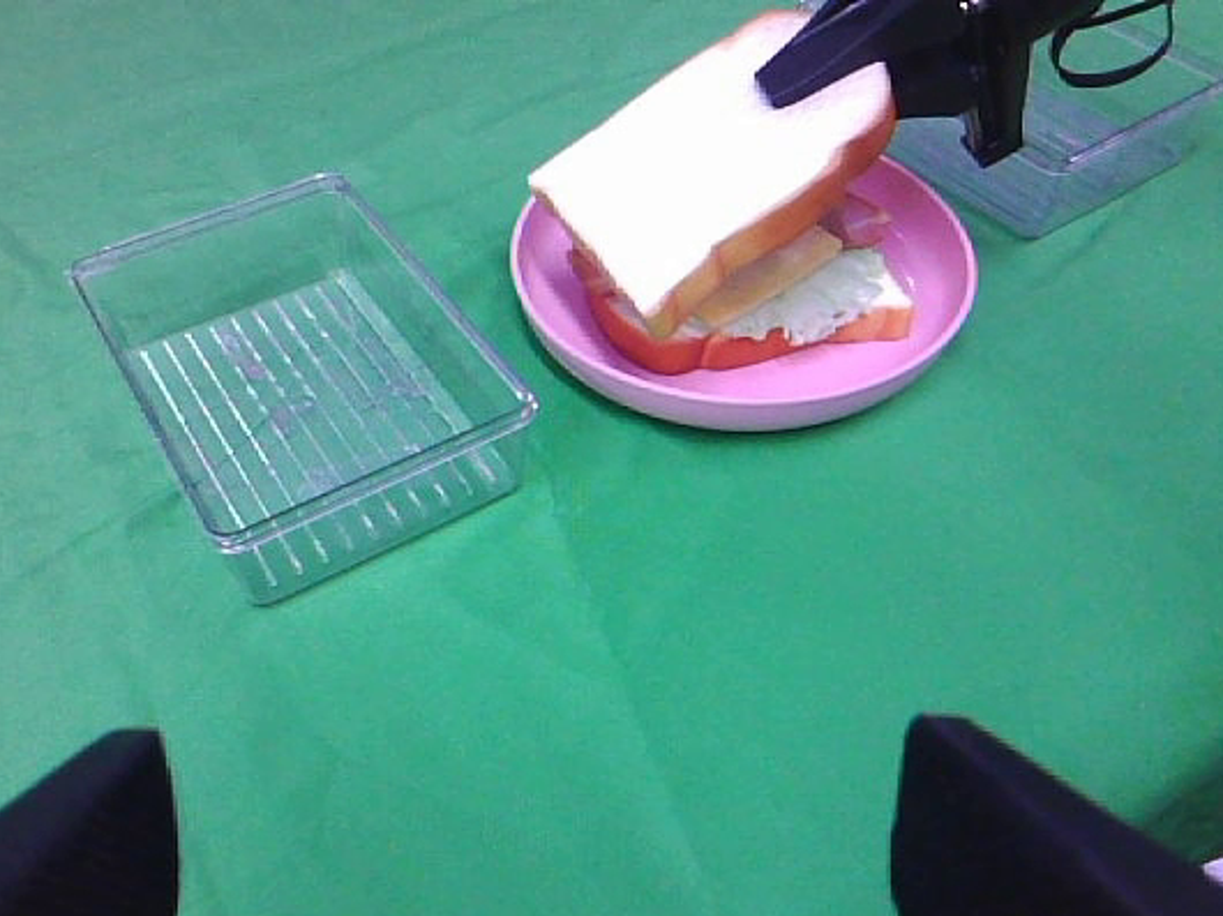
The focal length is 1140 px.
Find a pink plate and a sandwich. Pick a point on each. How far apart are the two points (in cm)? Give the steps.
Pink plate: at (808, 386), depth ≈ 50.1 cm
Sandwich: at (728, 252), depth ≈ 45.9 cm
Difference across the image ≈ 6.5 cm
Depth difference = 50.1 - 45.9 = 4.2 cm
Total distance = √(difference across the image² + depth difference²) = √(6.5² + 4.2²) = 7.7 cm
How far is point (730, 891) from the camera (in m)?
0.364
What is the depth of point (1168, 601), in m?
0.431
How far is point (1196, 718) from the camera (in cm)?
40.1
